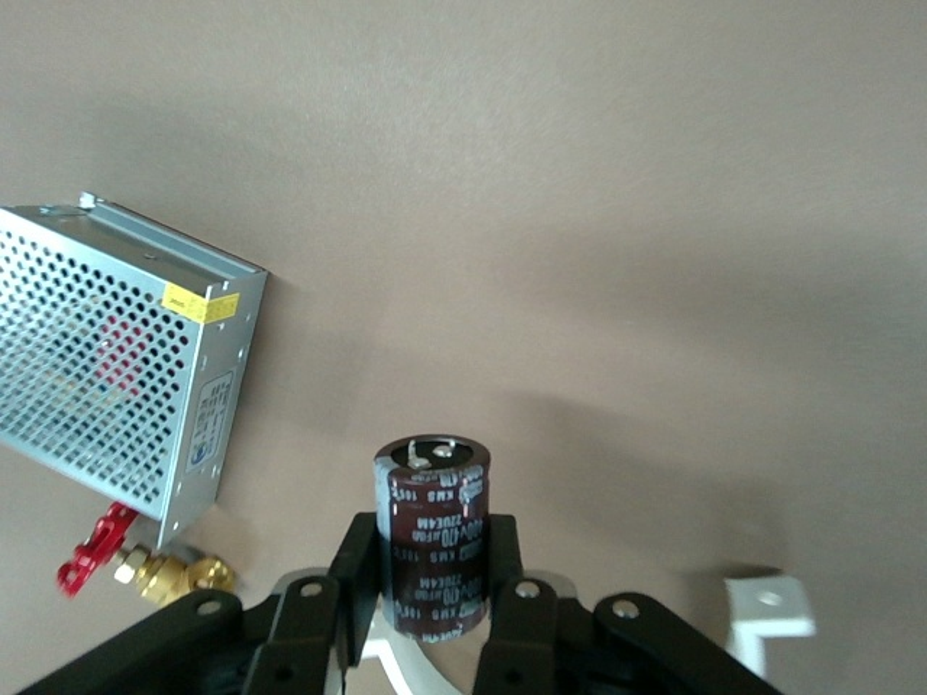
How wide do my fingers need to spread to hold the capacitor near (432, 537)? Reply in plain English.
Roughly 2.7 cm.

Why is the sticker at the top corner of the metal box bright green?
The sticker at the top corner of the metal box is yellow, not green.

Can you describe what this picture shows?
A black gripper holds a dark brown cylindrical capacitor above a beige surface, with a perforated metal box, a brass valve with a red handle and a white bracket nearby.

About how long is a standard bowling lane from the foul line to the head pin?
It is 60 feet, or about 18.3 metres, from the foul line to the head pin.

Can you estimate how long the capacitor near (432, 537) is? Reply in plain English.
About 5.3 cm.

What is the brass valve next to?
The perforated metal box

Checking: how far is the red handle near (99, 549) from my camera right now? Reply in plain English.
Close to 26.4 cm.

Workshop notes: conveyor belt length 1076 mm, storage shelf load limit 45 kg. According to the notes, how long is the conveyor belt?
1076 mm

